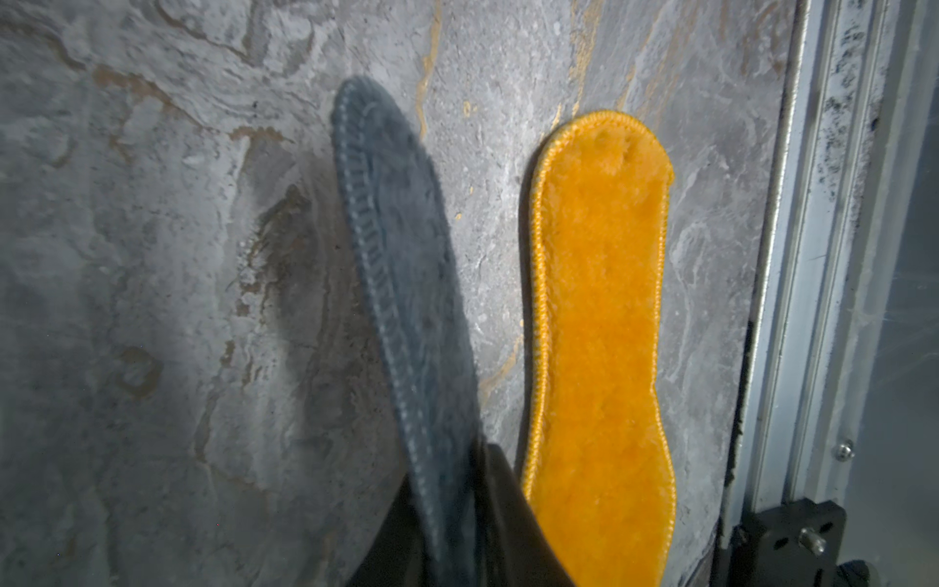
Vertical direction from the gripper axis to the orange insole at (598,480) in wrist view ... down
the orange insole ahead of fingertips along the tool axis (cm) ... 3.0
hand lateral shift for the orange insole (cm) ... right 6.0
